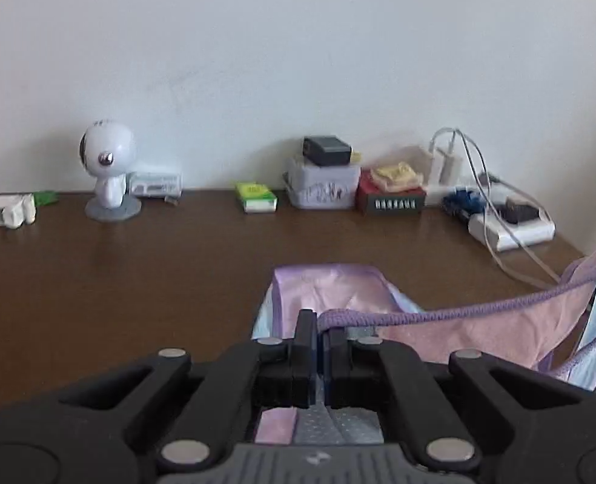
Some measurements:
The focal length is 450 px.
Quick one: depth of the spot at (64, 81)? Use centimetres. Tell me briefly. From the viewpoint of this photo, the spot at (64, 81) is 57.9 centimetres away.
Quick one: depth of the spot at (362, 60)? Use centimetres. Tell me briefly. From the viewpoint of this photo, the spot at (362, 60) is 66.2 centimetres away.
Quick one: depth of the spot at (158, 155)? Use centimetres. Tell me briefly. From the viewpoint of this photo, the spot at (158, 155) is 67.2 centimetres away.
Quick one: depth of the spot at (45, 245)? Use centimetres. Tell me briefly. From the viewpoint of this photo, the spot at (45, 245) is 54.1 centimetres away.
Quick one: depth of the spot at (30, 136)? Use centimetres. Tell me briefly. From the viewpoint of this photo, the spot at (30, 136) is 60.4 centimetres away.
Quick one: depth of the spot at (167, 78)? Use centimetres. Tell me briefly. From the viewpoint of this photo, the spot at (167, 78) is 61.6 centimetres away.
